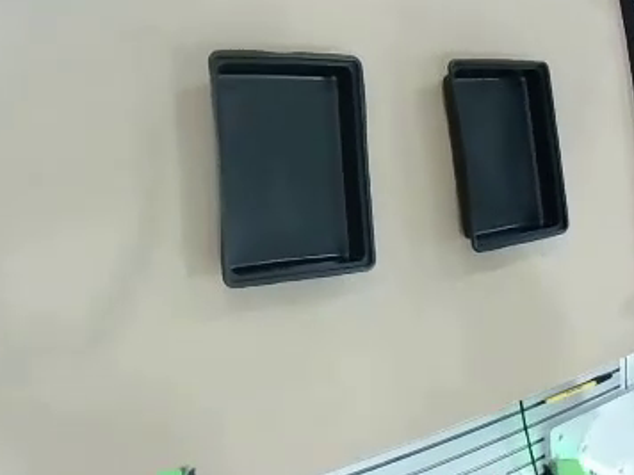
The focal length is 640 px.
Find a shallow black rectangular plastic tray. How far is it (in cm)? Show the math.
Position in the image: (289, 111)
Edges: (286, 53), (298, 277)
Size in pixels = sqrt((298 - 286)**2 + (277 - 53)**2) = 224 px
True size ~ 18.9 cm
Distance = focal length * true size / size in pixels = 640 * 18.9 / 224 = 54.0 cm
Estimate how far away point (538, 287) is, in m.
0.708
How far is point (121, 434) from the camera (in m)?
0.495
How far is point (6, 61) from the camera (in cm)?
42.2
